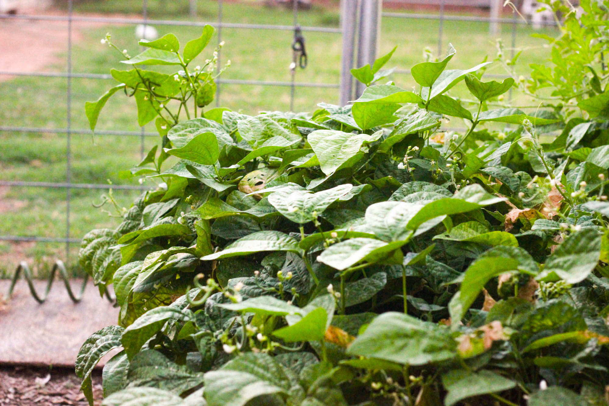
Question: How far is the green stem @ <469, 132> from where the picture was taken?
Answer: 110.4 cm

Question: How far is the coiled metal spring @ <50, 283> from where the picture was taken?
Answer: 188.6 cm

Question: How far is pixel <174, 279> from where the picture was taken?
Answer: 105.5 cm

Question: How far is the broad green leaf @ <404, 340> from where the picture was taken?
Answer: 85.2 cm

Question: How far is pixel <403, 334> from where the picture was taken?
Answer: 85.5 cm

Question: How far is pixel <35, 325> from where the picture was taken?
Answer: 175.0 cm

